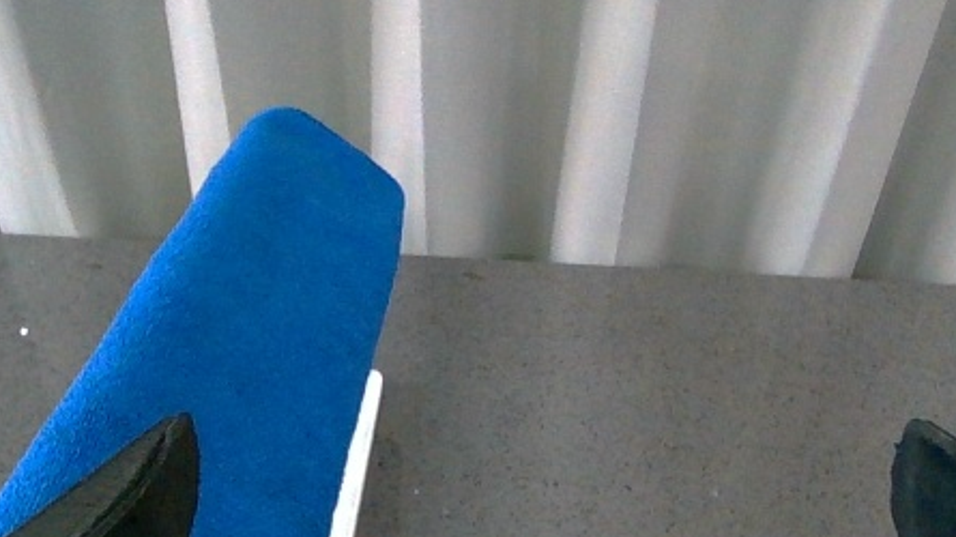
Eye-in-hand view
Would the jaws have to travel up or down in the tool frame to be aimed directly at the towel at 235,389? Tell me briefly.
Move down.
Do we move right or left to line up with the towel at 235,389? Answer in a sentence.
Aligning the TCP with the towel at 235,389 requires a shift to the left.
